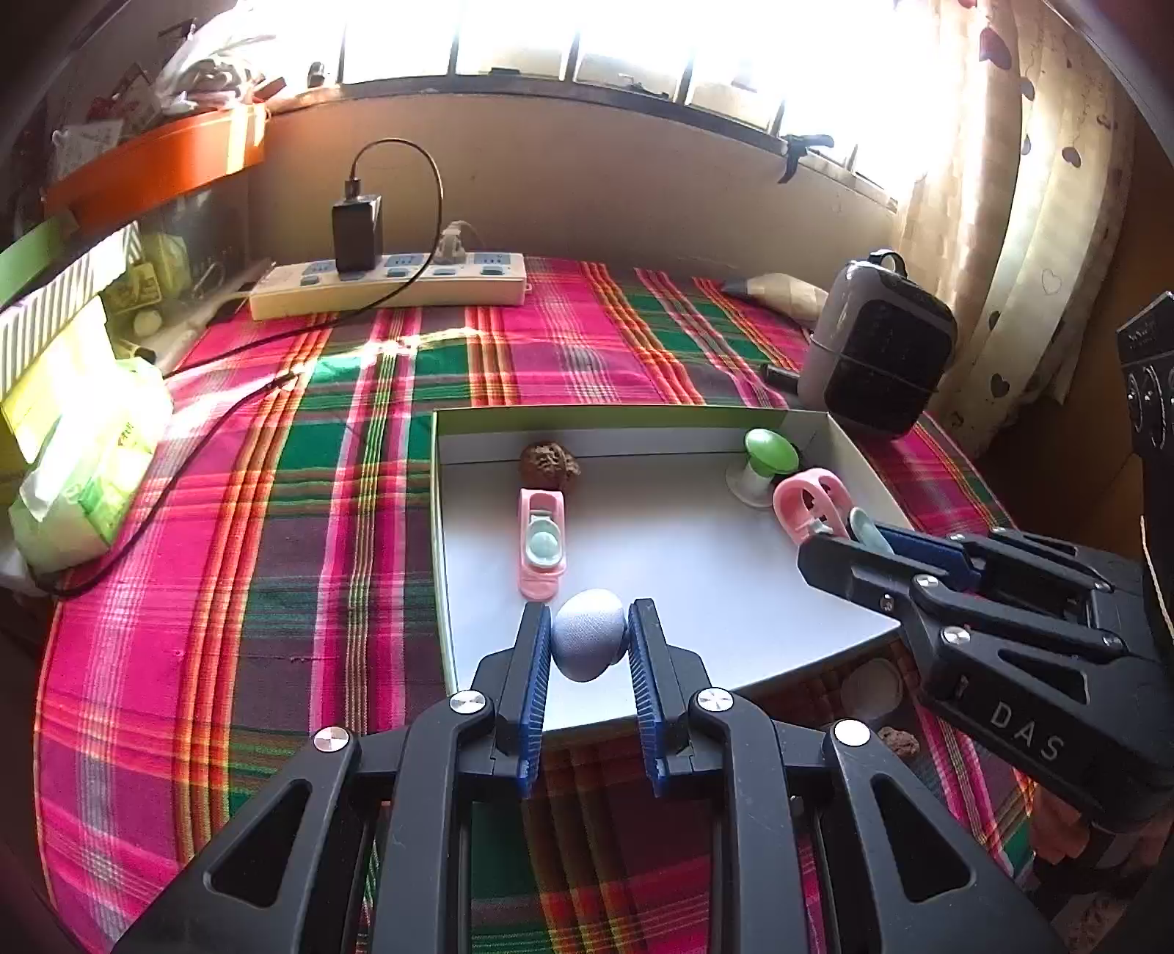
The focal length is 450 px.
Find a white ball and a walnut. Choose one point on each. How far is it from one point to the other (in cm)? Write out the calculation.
White ball: at (588, 627), depth: about 11.0 cm
Walnut: at (548, 468), depth: about 20.1 cm
Gap across the image: about 4.9 cm
Depth gap = 20.1 - 11.0 = 9.1 cm
Total distance = sqrt(gap across the image^2 + depth gap^2) = sqrt(4.9^2 + 9.1^2) = 10.3 cm
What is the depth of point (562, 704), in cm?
15.4
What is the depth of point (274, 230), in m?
0.38
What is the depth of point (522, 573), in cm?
16.8
